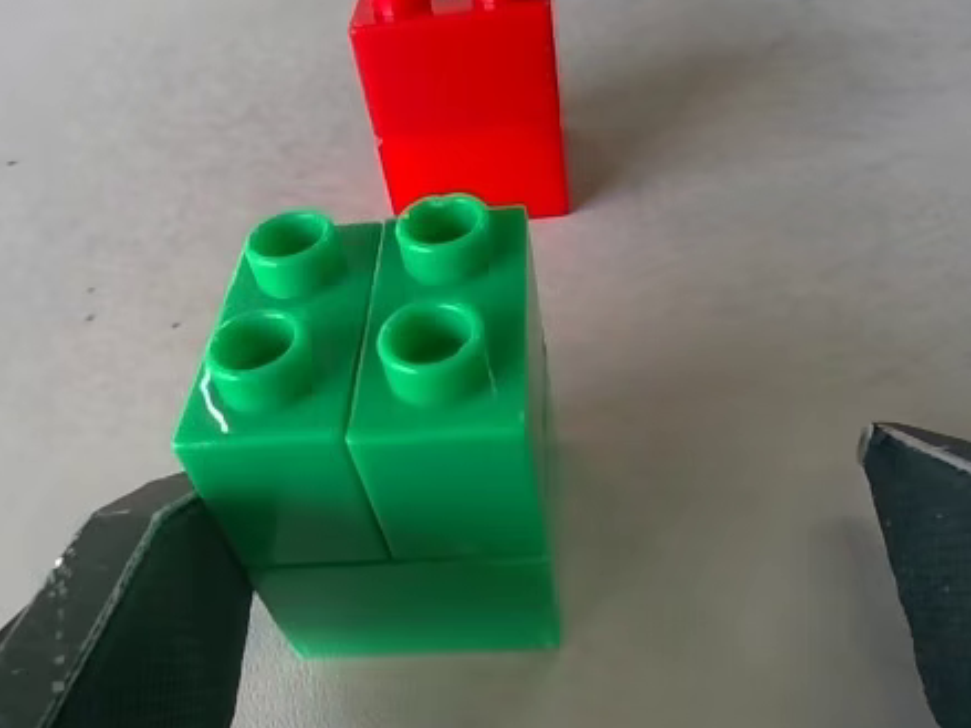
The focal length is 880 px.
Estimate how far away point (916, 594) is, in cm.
8.8
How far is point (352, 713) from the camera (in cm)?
9.6
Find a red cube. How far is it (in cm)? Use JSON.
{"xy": [463, 63], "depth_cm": 13.0}
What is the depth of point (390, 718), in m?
0.095
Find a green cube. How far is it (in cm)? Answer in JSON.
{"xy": [390, 430], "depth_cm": 7.4}
